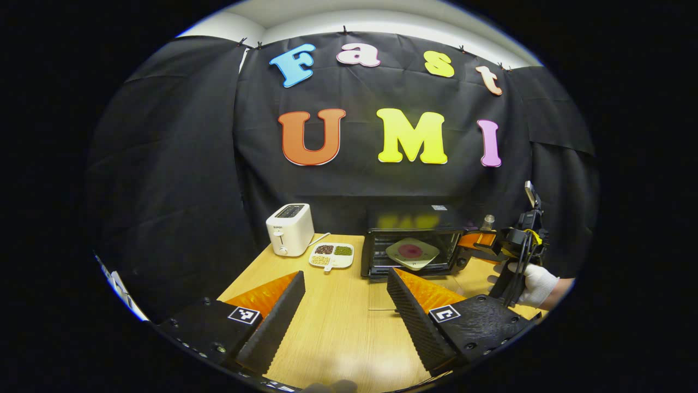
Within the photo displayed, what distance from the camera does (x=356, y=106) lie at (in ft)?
2.324

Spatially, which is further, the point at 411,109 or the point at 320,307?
the point at 411,109

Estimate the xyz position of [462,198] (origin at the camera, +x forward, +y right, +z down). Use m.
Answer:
(0.766, 0.593, -0.013)

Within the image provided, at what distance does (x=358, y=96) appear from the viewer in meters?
0.693

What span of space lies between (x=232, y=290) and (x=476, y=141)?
1246 mm

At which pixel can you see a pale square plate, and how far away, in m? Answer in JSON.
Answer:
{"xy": [413, 252], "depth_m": 0.518}

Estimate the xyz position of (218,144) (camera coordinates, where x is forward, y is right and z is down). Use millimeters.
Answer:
(582, -575, -285)

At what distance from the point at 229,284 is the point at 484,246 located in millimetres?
1067

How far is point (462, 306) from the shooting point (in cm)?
6.3

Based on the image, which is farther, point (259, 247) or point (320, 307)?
point (259, 247)

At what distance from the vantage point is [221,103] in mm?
524

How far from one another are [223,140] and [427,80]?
106.9cm

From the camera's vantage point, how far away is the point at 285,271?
50.8 centimetres

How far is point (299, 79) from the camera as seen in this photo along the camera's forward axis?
2.145 feet

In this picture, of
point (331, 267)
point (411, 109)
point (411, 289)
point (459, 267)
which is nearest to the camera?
point (411, 289)

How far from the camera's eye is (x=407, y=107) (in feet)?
2.285

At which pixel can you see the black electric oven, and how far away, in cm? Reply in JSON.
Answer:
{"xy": [414, 218], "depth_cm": 47.9}

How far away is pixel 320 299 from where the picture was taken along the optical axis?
1.299 feet

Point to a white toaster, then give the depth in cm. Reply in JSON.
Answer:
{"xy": [289, 229], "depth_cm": 55.2}

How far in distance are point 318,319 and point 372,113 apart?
89.9 cm
